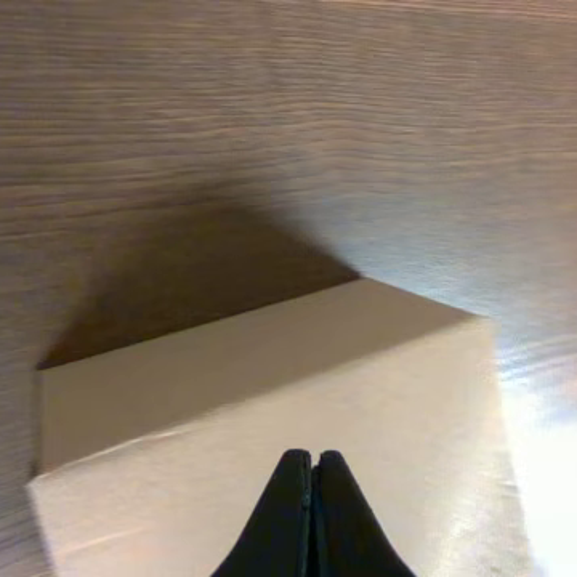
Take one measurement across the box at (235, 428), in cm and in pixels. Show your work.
True size ~ 20.9 cm
Endpoints: (40, 429), (502, 427)
Size in pixels = sqrt((502 - 40)**2 + (429 - 427)**2) = 462 px
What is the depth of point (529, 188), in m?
0.381
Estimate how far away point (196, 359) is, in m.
0.239
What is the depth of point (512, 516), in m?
0.263
